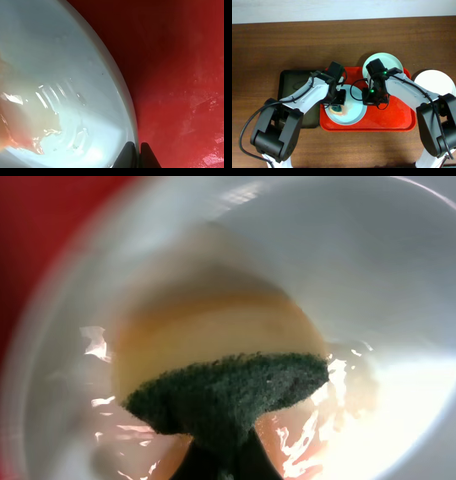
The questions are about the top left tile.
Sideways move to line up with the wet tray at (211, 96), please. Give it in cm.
Looks like 3.6 cm to the right.
